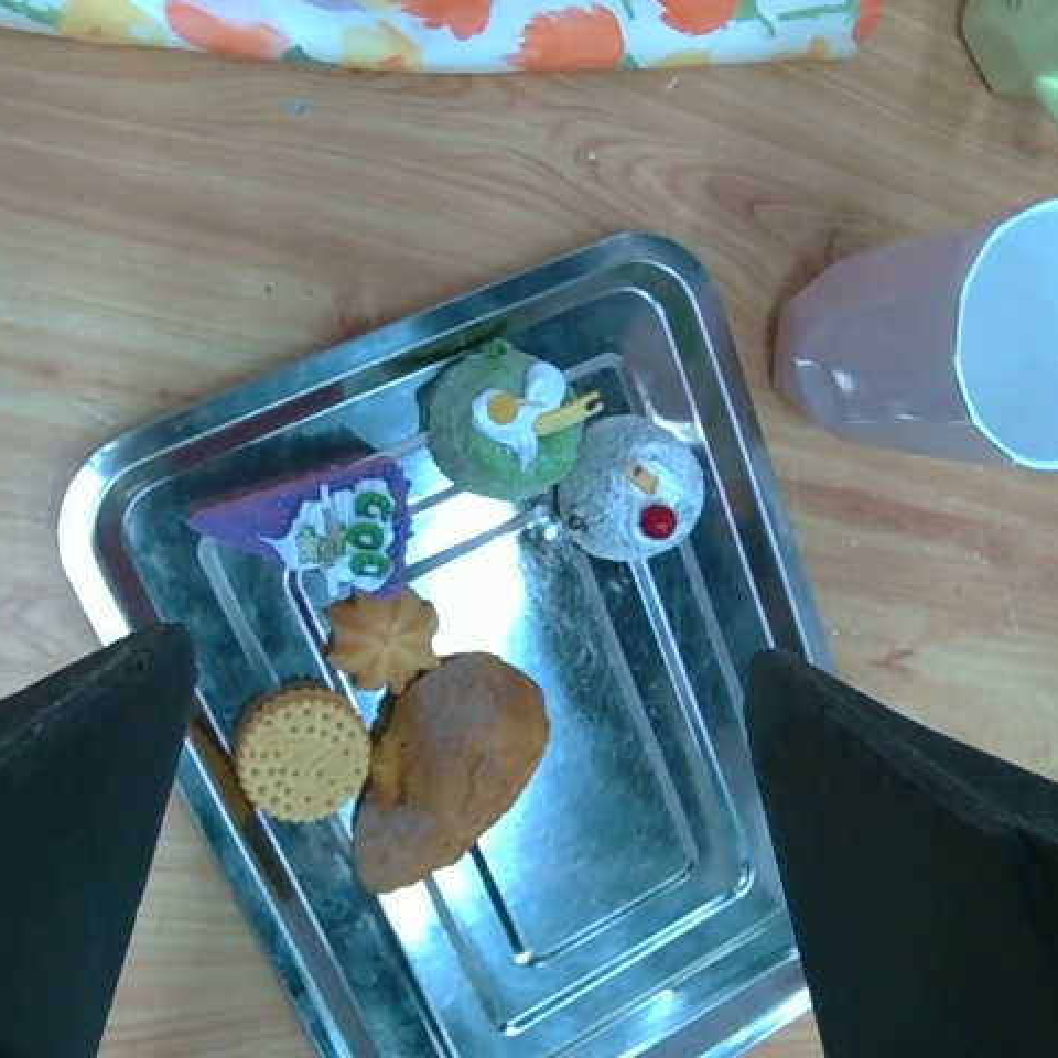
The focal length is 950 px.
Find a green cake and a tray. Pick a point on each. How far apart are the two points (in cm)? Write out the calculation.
Green cake: at (510, 413), depth ≈ 32.2 cm
Tray: at (594, 942), depth ≈ 40.2 cm
Difference across the image ≈ 21.7 cm
Depth difference = 40.2 − 32.2 = 8.0 cm
Distance = √(difference across the image² + depth difference²) = √(21.7² + 8.0²) = 23.1 cm
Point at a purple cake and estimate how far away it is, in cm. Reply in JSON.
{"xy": [320, 523], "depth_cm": 30.6}
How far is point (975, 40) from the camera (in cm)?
39.4
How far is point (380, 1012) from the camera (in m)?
0.373
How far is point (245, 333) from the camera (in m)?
0.328
